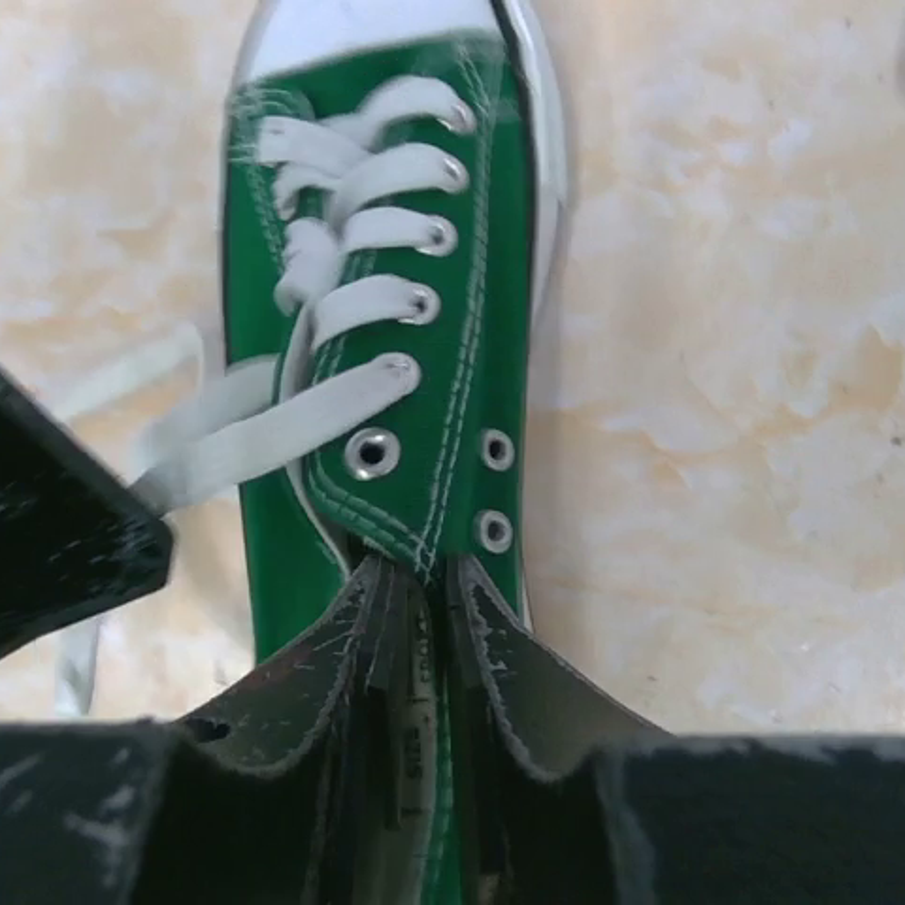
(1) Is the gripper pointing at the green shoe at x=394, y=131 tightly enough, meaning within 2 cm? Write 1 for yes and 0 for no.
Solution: 0
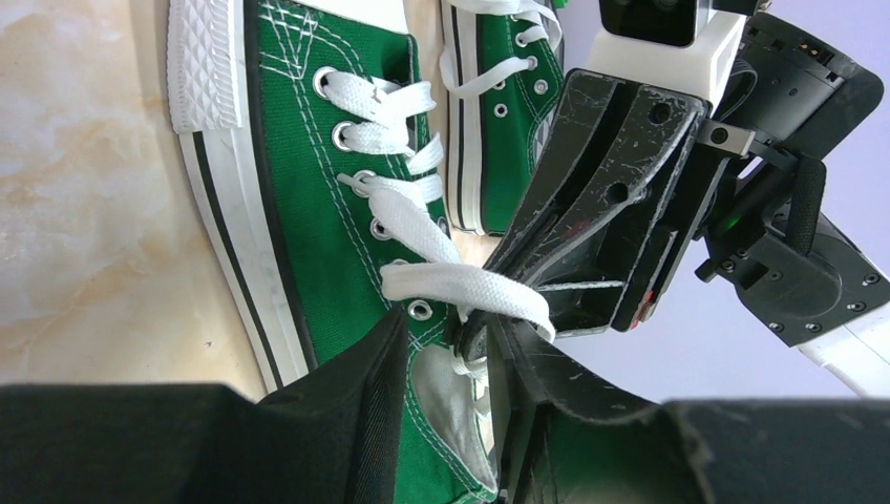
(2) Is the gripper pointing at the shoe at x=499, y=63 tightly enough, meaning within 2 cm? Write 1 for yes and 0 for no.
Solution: 0
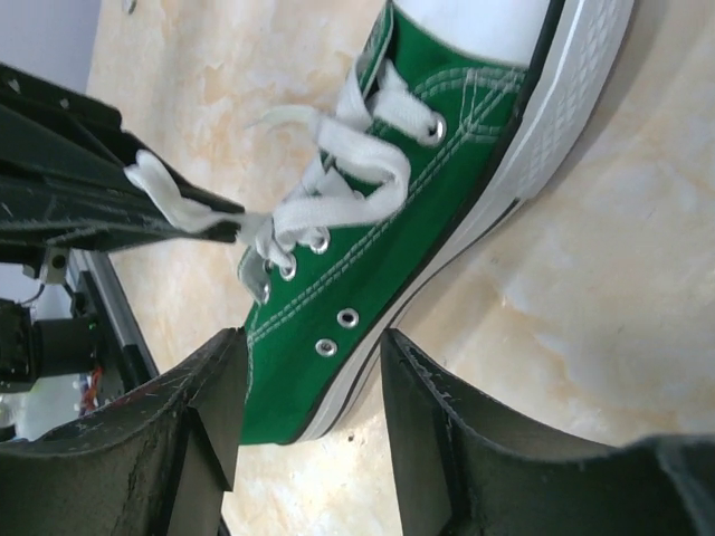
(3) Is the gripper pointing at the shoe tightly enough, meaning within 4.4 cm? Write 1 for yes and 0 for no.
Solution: 0
